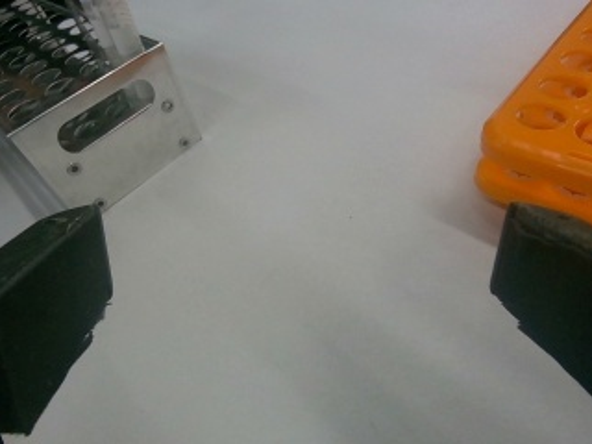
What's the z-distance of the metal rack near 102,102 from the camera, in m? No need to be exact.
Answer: The metal rack near 102,102 sits about 0.24 m away.
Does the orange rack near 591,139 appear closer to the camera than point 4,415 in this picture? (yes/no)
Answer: No
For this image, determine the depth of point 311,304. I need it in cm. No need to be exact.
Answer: The depth is 19 cm.
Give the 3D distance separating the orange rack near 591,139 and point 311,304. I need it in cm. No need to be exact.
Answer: Straight line: 13 cm.
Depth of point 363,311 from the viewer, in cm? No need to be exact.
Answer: The depth is 18 cm.
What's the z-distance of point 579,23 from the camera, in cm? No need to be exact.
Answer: 21 cm, roughly.
